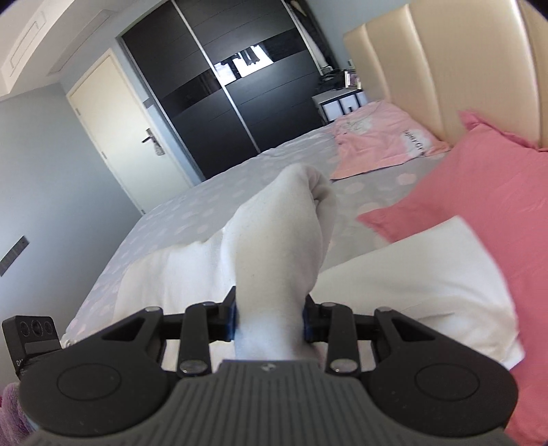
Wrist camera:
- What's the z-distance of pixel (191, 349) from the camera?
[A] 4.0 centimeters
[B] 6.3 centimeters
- B
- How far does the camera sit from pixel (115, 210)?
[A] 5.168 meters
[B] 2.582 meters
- B
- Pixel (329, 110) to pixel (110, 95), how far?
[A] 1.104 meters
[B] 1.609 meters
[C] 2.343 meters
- C
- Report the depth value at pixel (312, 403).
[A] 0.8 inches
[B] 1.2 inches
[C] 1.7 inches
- C
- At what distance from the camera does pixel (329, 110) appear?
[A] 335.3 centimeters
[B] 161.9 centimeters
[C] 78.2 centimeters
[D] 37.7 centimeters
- B
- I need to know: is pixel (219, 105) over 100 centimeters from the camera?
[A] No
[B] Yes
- B
